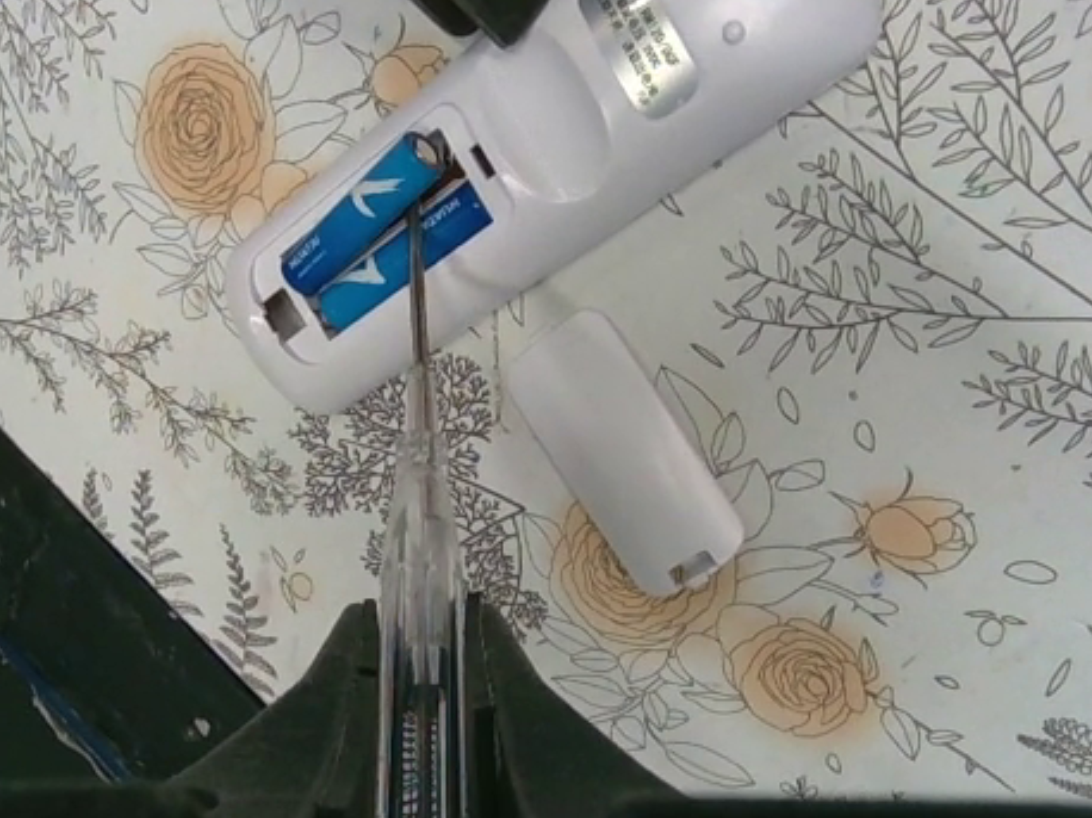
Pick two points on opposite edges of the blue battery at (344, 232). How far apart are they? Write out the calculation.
Physical size ≈ 4.2 cm
Edges: (290, 285), (435, 144)
Size in pixels = √((435 − 290)² + (285 − 144)²) = 202 px
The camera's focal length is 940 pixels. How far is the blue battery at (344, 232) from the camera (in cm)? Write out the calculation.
Depth = focal length × physical size / size in pixels = 940 × 4.2 / 202 = 19.5 cm
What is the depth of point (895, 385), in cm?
17.8
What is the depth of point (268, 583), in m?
0.253
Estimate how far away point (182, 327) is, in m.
0.243
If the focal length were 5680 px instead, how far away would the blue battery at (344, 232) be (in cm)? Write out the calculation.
Depth = focal length × physical size / size in pixels = 5680 × 4.2 / 202 = 118.1 cm
